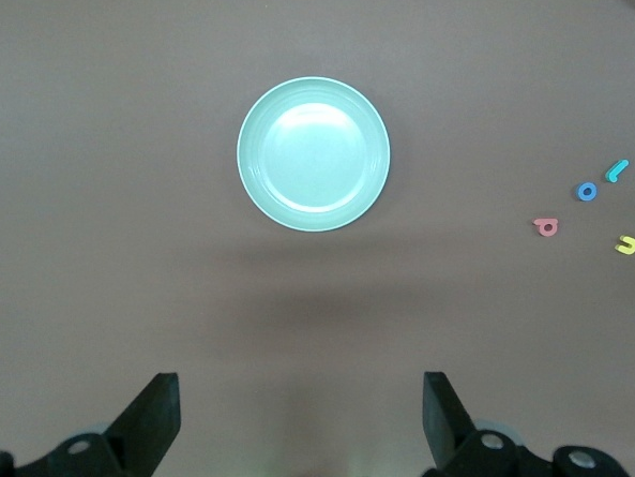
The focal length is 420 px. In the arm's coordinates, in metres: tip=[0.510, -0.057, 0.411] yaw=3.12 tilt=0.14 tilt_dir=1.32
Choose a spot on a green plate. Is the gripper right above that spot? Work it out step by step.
Green plate: pixel (312, 144)
Spot straight below the gripper: (330, 204)
Gap right in the picture ~ -0.023 m
Gap up in the picture ~ 0.081 m
Picture right, in the arm's axes = (cos(yaw), sin(yaw)) = (cos(3.12), sin(3.12)) = (-1.000, 0.022)
Picture up, in the arm's axes = (-sin(yaw), cos(yaw)) = (-0.022, -1.000)
Move = gap right * picture right + gap up * picture up = -0.023 * (-1.000, 0.022) + 0.081 * (-0.022, -1.000) = (0.021, -0.082) m
Target = tip + move = (0.510, -0.057) + (0.021, -0.082) = (0.531, -0.139) m
Distance to move = sqrt(0.021**2 + (-0.082)**2) = 0.085 m
Lined up (within 0.02 m)? 0.085 >= 0.02, so no
